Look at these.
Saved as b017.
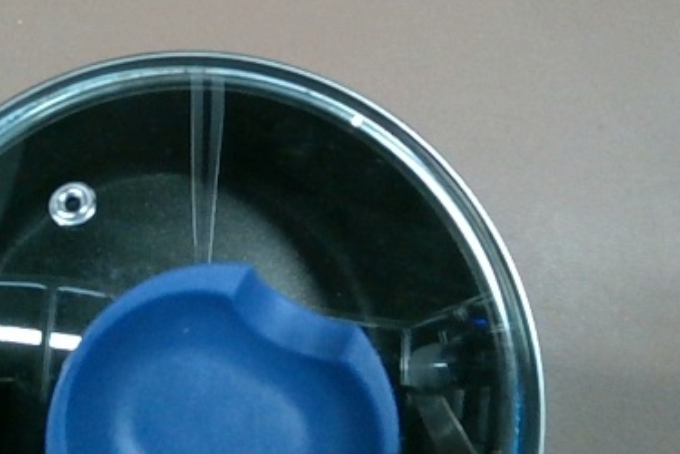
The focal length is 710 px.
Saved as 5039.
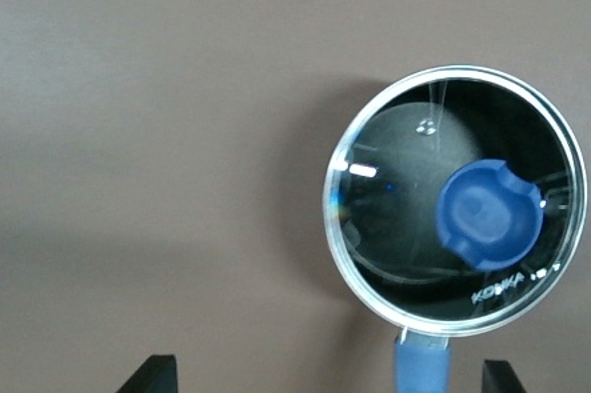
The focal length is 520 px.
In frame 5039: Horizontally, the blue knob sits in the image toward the right.
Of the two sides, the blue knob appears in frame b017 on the left.
